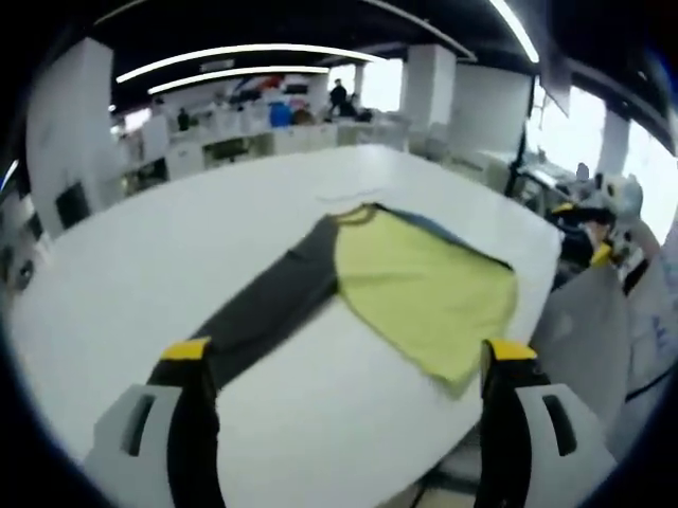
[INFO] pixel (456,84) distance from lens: 3.66 metres
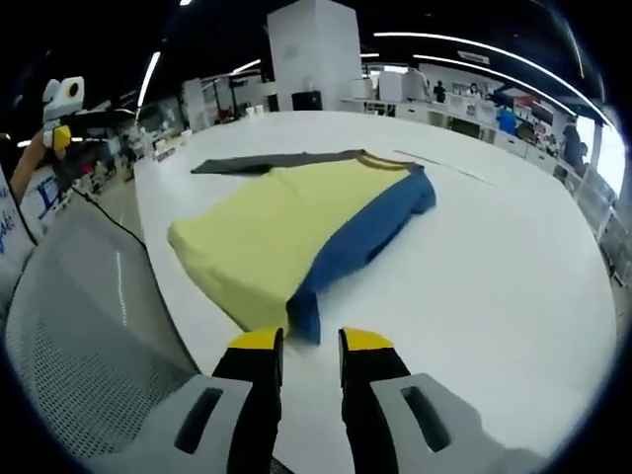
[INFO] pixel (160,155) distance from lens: 0.87 metres
